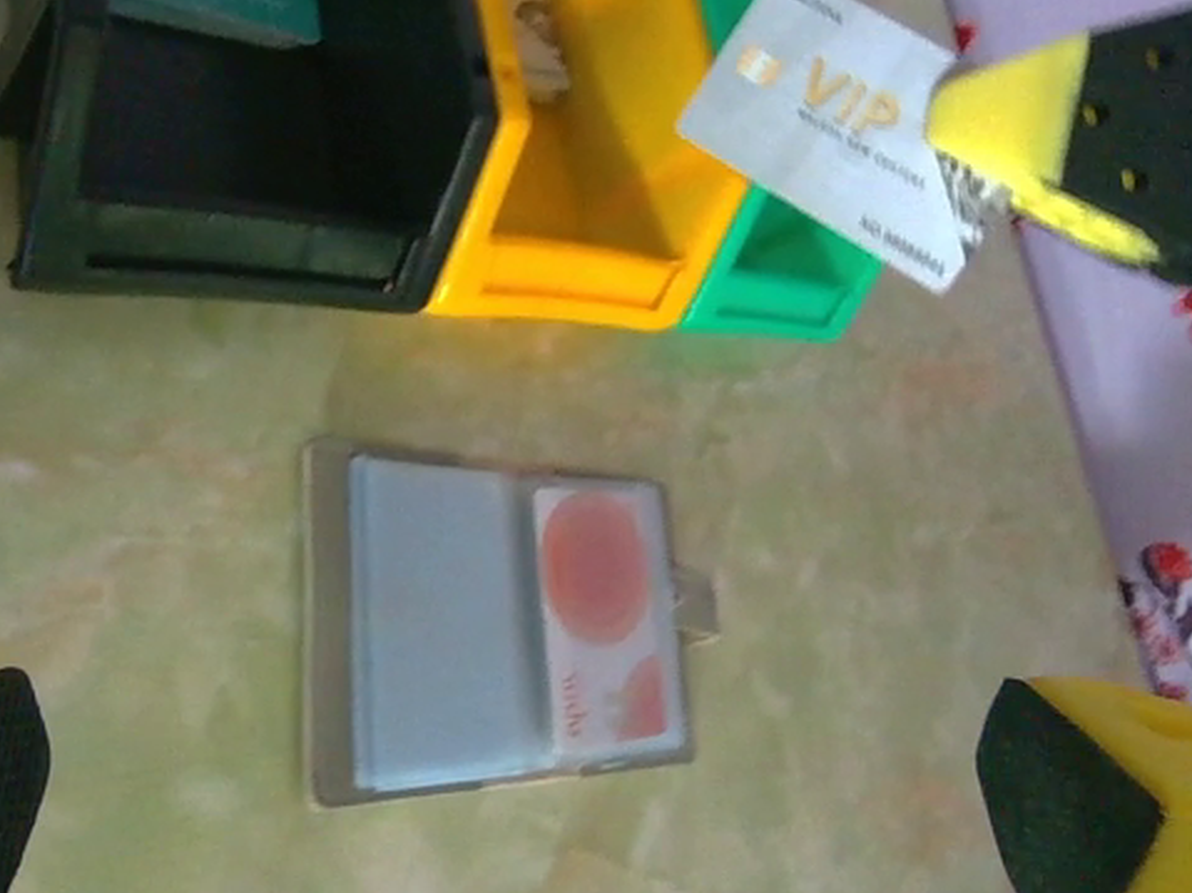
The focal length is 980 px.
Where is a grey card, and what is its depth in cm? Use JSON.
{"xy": [832, 123], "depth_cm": 26.0}
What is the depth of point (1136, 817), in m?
0.07
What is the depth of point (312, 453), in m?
0.30
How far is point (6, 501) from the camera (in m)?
0.24
